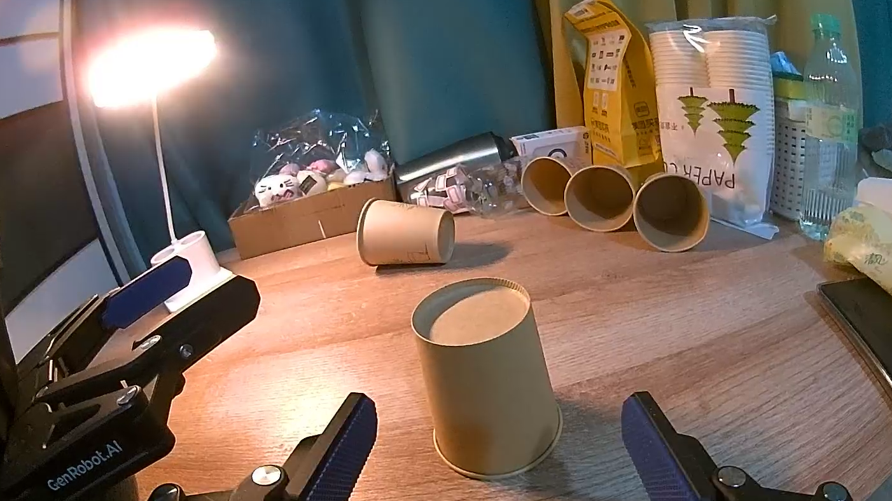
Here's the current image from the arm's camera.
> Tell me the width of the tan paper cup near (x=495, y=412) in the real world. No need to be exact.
Something like 52 millimetres.
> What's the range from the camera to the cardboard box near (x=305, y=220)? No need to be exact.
Roughly 489 millimetres from the viewpoint.
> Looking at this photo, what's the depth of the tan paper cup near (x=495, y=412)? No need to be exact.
Around 157 millimetres.
